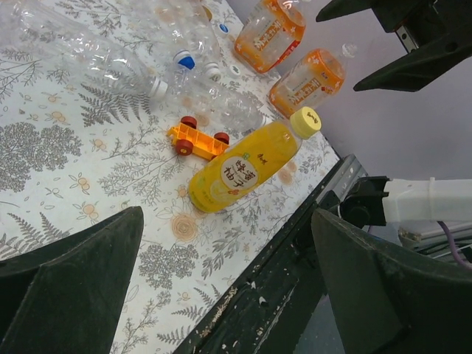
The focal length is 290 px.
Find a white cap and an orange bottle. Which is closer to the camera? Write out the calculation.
White cap: pixel (159, 88), depth: about 43.1 cm
Orange bottle: pixel (273, 32), depth: about 61.1 cm
Compare the depths: 43.1 < 61.1
Answer: white cap
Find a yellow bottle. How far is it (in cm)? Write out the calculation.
Location: (248, 164)
Opposite edges: (242, 140), (268, 178)
Size in pixels = sqrt((268 - 242)^2 + (178 - 140)^2) = 46 px
Actual size: about 5.5 cm
Depth = focal length * actual size / size in pixels = 290 * 5.5 / 46 = 34.7 cm
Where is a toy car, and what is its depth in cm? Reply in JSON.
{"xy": [189, 140], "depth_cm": 46.5}
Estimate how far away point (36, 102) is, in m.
0.361
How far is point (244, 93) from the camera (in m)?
0.625
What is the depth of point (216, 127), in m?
0.531
